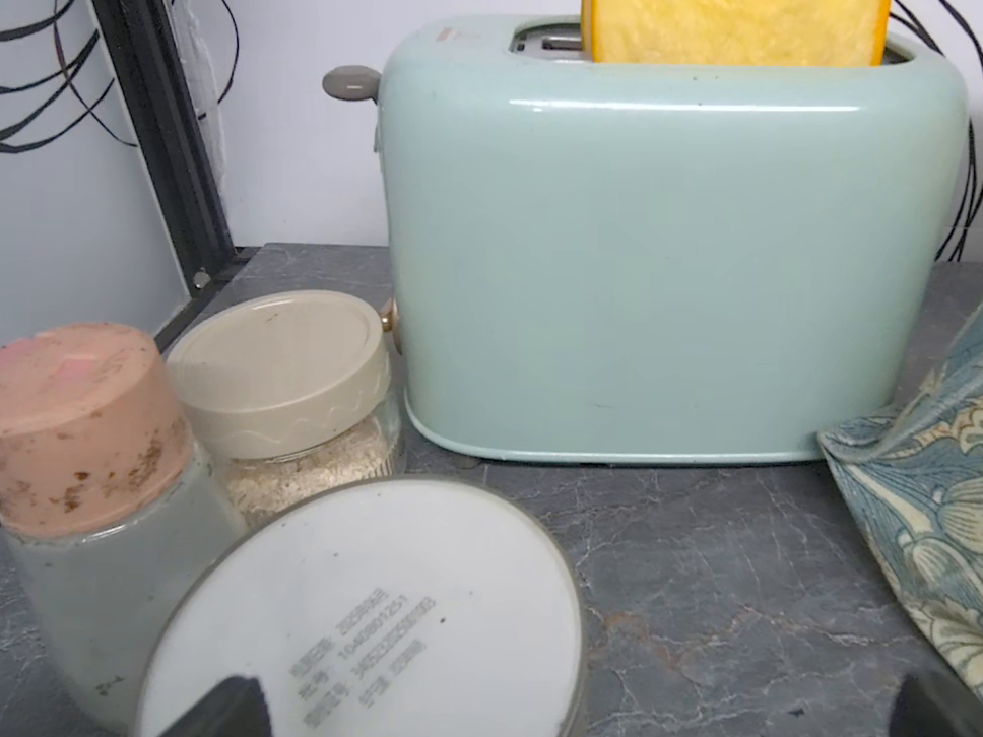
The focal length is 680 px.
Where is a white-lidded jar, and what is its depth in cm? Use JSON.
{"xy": [397, 607], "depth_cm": 14.0}
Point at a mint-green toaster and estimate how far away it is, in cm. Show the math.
Pixel: (661, 235)
Edges: (389, 232), (931, 258)
Span in pixels = √((931 − 389)² + (258 − 232)²) = 543 px
Real span ≈ 20.5 cm
Depth = focal length × real span / span in pixels = 680 × 20.5 / 543 = 25.7 cm
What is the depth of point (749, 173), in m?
0.232
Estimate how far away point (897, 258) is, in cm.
25.2
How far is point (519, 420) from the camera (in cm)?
28.4
